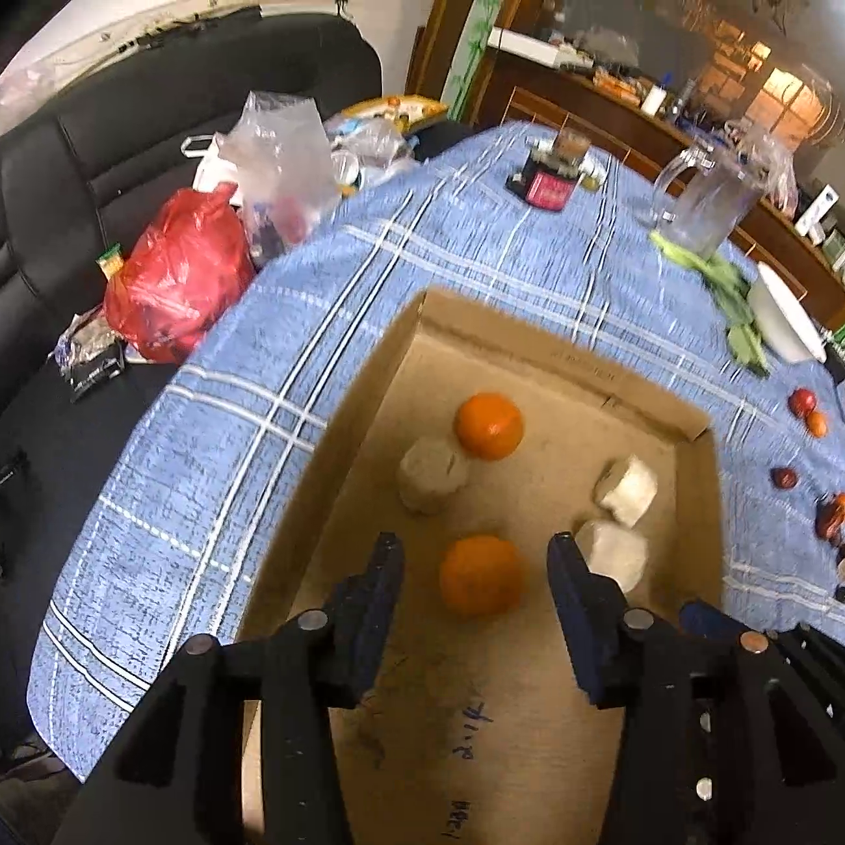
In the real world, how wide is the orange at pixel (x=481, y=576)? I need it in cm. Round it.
3 cm.

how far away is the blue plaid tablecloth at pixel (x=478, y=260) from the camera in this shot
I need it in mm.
273 mm.

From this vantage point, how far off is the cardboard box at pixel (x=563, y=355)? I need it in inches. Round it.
9 in.

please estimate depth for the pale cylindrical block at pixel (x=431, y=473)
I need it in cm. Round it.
16 cm.

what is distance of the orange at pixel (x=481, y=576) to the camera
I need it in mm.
137 mm.

